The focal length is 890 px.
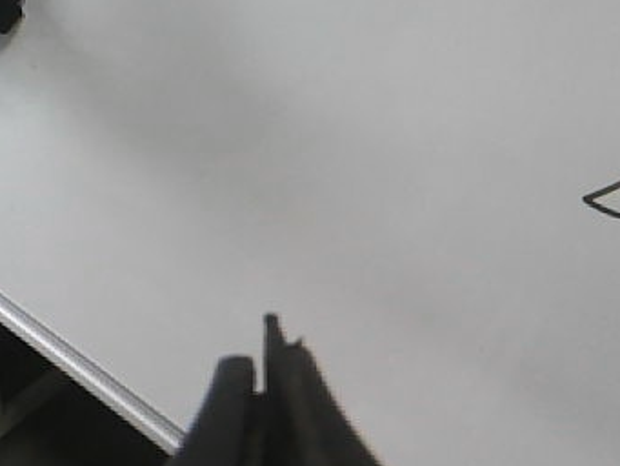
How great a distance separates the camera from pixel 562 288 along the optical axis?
0.422 metres

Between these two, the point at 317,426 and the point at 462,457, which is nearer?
the point at 317,426

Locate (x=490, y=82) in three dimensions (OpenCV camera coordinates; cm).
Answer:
(8.6, -7.2, 43.1)

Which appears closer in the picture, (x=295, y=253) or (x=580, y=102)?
(x=580, y=102)

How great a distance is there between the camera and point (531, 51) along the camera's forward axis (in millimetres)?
420

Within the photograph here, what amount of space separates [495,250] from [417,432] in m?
0.103

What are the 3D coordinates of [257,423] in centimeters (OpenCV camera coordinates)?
(-0.6, 2.0, 9.5)

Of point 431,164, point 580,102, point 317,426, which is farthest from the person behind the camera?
point 431,164

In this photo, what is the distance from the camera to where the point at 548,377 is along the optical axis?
42.9 cm

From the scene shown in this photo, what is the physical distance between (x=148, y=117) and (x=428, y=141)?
0.184 m

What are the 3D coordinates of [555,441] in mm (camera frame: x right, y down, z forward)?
(112, 95, 429)

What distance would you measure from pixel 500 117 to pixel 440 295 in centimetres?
9.2

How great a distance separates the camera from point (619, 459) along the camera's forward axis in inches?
16.33

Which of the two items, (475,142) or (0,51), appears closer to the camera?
(475,142)

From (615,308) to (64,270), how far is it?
1.137 ft

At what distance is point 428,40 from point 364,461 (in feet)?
1.246

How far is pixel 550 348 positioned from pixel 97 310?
288 millimetres

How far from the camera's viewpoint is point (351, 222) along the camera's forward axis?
475 millimetres

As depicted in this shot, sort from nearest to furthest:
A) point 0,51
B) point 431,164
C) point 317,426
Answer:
point 317,426 < point 431,164 < point 0,51

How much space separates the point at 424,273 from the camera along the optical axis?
1.497 ft

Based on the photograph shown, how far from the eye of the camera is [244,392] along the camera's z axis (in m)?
0.101

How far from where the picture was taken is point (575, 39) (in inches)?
16.12

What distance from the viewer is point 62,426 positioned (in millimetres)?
1366
